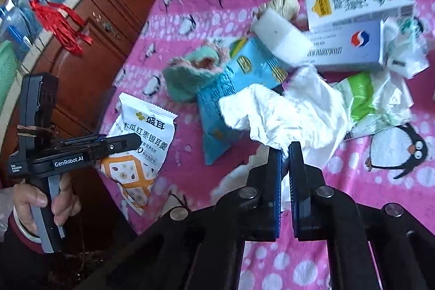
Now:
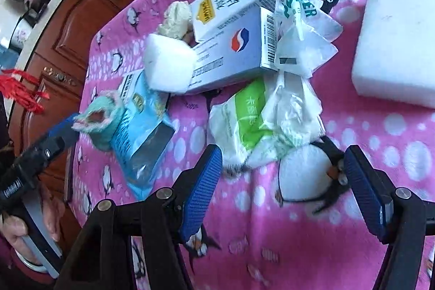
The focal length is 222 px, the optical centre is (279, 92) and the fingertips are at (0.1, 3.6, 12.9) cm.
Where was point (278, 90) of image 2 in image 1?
[387, 82]
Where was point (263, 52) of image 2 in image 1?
[381, 52]
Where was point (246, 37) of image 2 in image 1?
[366, 38]
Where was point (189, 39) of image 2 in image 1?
[299, 25]
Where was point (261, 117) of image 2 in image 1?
[371, 98]
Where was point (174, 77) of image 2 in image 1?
[292, 52]
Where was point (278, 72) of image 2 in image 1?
[384, 70]
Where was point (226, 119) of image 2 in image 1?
[341, 95]
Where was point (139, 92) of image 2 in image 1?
[246, 55]
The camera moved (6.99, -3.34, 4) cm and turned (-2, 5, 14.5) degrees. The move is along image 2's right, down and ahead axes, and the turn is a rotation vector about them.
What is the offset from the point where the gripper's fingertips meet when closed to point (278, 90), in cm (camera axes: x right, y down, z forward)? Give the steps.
In image 1: (387, 82)
Lens distortion: too large to triangulate
Estimated depth ≈ 13.8 cm
Right of the camera = (x − centre x) × depth ÷ focal length = (278 − 279) × 13.8 ÷ 222 = -0.1 cm
Down from the camera = (y − centre y) × depth ÷ focal length = (90 − 92) × 13.8 ÷ 222 = -0.1 cm
Offset = (right, down, depth) − fingertips = (-0.1, -0.1, 13.8) − (0.1, 3.6, 12.9) = (-0.2, -3.7, 0.9) cm
Is that point where the fingertips would close? no
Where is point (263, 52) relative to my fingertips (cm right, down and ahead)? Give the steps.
In image 1: (381, 52)
Lens distortion: too large to triangulate
Estimated depth ≈ 13.9 cm
Right of the camera = (x − centre x) × depth ÷ focal length = (263 − 279) × 13.9 ÷ 222 = -1.0 cm
Down from the camera = (y − centre y) × depth ÷ focal length = (52 − 92) × 13.9 ÷ 222 = -2.5 cm
Offset = (right, down, depth) − fingertips = (-1.0, -2.5, 13.9) − (0.1, 3.6, 12.9) = (-1.1, -6.1, 1.0) cm
Is that point where the fingertips would close? no
